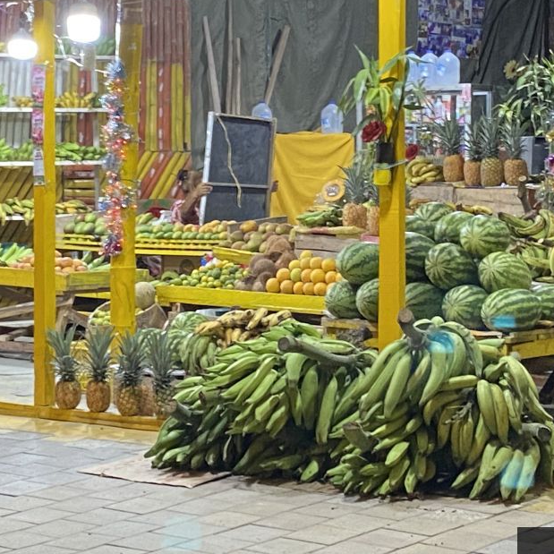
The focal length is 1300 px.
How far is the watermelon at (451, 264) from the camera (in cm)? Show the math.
Opposite edges: (424, 266), (476, 266)
Real size ≈ 32.3 cm
Apparent size = 476 - 424 = 52 px
Distance from the camera = focal length · real size / apparent size = 1300 · 32.3 / 52 = 807.5 cm
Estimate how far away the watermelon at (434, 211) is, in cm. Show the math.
Opposite edges: (415, 209), (453, 210)
Real size ≈ 24.7 cm
Apparent size = √((453 - 415)² + (210 - 209)²) = 38 px
Distance from the camera = focal length · real size / apparent size = 1300 · 24.7 / 38 = 845.0 cm
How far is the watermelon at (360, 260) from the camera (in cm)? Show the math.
Opposite edges: (358, 241), (358, 286)
Real size ≈ 27.8 cm
Apparent size = 286 - 241 = 45 px
Distance from the camera = focal length · real size / apparent size = 1300 · 27.8 / 45 = 803.1 cm
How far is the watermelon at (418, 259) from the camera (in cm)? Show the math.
Opposite edges: (419, 233), (419, 281)
Real size ≈ 30.3 cm
Apparent size = 281 - 233 = 48 px
Distance from the camera = focal length · real size / apparent size = 1300 · 30.3 / 48 = 820.6 cm
